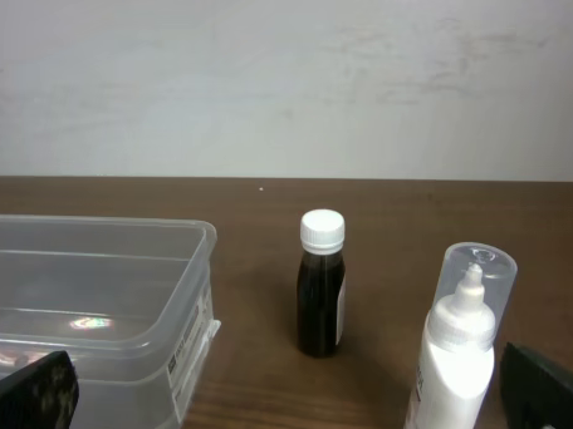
Quick one: tapping the dark bottle near (321, 275) to move it farther from the white spray bottle near (478, 275). right or left side, as seen in the image?
right
If the gripper were directly over the white spray bottle near (478, 275) but should be over the white cap near (323, 221), which way should it shift to correct the error, right or left?
left
